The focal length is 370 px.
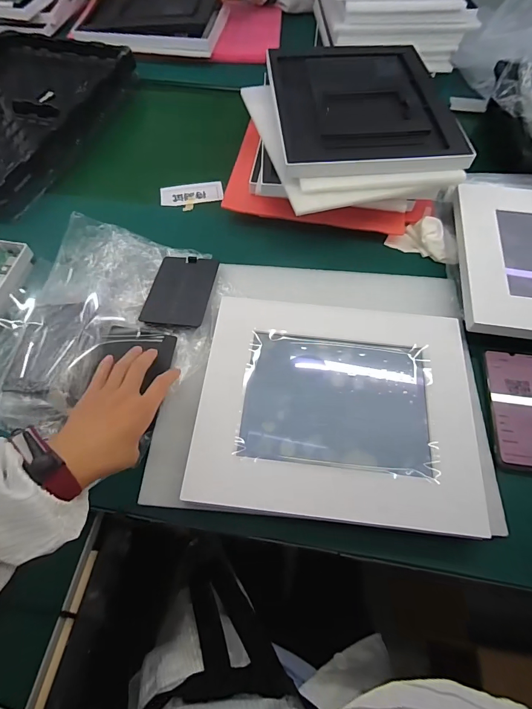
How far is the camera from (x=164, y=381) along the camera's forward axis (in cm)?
40.4

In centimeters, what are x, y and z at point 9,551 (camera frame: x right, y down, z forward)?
(-17.8, 13.7, 25.8)

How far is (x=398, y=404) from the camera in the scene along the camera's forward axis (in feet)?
1.377

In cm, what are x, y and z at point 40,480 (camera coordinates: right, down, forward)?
(-17.4, 9.7, 28.6)

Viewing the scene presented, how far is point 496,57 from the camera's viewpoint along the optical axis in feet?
2.279

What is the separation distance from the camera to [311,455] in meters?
0.401

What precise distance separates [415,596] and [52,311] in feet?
2.669

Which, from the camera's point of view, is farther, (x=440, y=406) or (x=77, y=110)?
(x=77, y=110)

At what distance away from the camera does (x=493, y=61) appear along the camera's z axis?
0.698 meters

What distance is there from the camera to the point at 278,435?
40.5cm

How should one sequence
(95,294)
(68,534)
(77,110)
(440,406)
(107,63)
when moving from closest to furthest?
1. (68,534)
2. (440,406)
3. (95,294)
4. (77,110)
5. (107,63)

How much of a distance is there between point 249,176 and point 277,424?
388 millimetres

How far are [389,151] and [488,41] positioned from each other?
0.440 metres

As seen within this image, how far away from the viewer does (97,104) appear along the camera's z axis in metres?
0.692

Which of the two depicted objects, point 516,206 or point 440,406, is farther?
point 516,206

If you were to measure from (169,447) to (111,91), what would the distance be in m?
0.706

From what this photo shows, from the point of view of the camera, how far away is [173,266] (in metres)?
0.529

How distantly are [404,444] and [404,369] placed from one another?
0.089 meters

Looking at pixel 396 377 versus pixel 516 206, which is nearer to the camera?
pixel 396 377

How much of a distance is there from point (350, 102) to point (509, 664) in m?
0.954

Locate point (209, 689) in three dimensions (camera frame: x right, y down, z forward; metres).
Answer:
(-0.067, 0.395, 0.437)

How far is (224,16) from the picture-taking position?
0.864 metres

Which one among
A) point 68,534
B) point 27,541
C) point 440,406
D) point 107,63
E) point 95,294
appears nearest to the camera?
point 27,541
